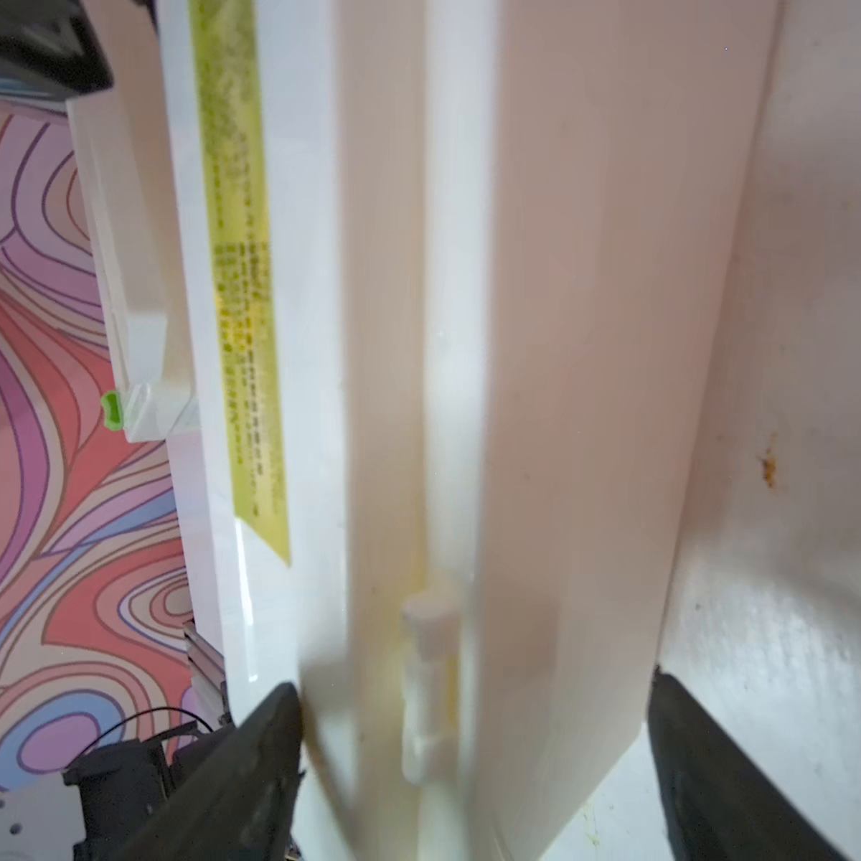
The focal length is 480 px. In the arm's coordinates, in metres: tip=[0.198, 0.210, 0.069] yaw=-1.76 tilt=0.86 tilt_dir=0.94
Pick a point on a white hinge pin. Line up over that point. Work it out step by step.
White hinge pin: at (428, 633)
Going straight down, the gripper lands at: (487, 705)
Gap right in the image ~ 0.008 m (measured in the arm's xy plane; from this camera angle, the point appears left of the landing spot)
Gap up in the image ~ 0.025 m
Image right, in the arm's axes = (cos(yaw), sin(yaw)) = (cos(-1.76), sin(-1.76)) = (-0.188, -0.982)
Image up, in the arm's axes = (-sin(yaw), cos(yaw)) = (0.982, -0.188)
Move = gap right * image right + gap up * image up = 0.008 * (-0.188, -0.982) + 0.025 * (0.982, -0.188) = (0.023, -0.013) m
New position = tip + move = (0.198, 0.210) + (0.023, -0.013) = (0.221, 0.197) m
Length of the move = sqrt(0.023**2 + (-0.013)**2) = 0.026 m
Lined up to begin with (within 0.02 m)? 0.026 >= 0.02, so no
